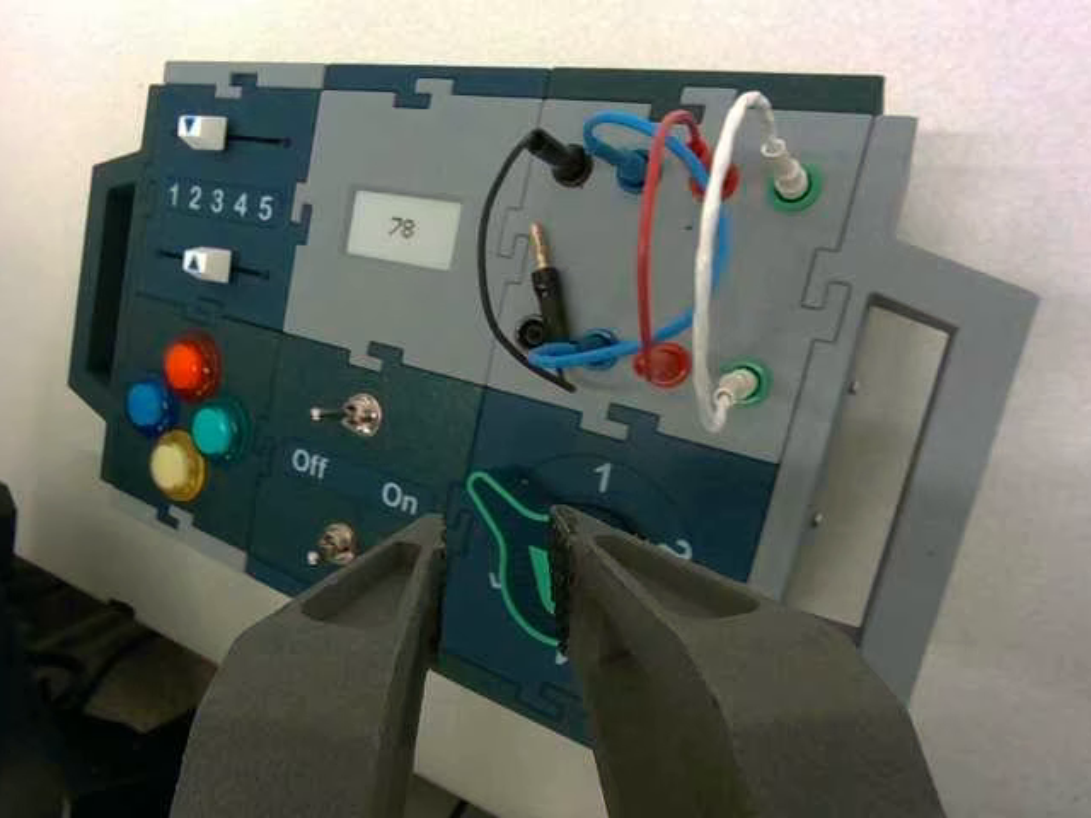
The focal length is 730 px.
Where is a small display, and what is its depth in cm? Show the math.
Pixel: (403, 225)
Opposite edges: (399, 261), (409, 196)
Span in pixels = √((409 - 399)² + (261 - 196)²) = 66 px
Physical span ≈ 2.4 cm
Distance = focal length · physical span / span in pixels = 730 · 2.4 / 66 = 26.5 cm
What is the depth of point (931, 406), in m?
0.192
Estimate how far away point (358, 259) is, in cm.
28.2
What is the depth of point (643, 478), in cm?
22.9
